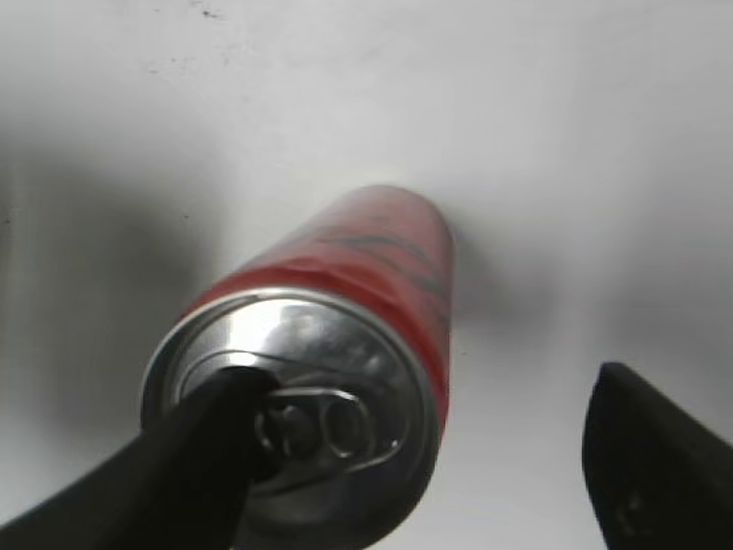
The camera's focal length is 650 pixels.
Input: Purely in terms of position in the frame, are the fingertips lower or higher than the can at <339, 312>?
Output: Lower.
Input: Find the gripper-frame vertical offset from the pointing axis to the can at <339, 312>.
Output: 2.0 centimeters up.
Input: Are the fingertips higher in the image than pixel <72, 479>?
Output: Yes.
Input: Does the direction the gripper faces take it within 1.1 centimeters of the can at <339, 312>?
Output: No.
